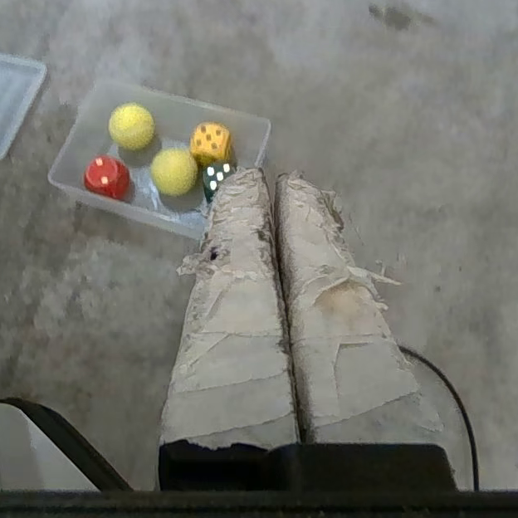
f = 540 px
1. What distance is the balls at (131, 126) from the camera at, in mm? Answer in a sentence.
The estimated depth of the balls at (131, 126) from the camera is 770 millimeters.
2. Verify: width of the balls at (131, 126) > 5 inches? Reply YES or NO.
NO
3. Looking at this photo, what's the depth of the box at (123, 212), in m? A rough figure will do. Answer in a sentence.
The estimated depth of the box at (123, 212) from the camera is 0.77 meters.
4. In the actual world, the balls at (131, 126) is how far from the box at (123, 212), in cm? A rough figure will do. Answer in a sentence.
The distance from the balls at (131, 126) to the box at (123, 212) is 12 centimeters.
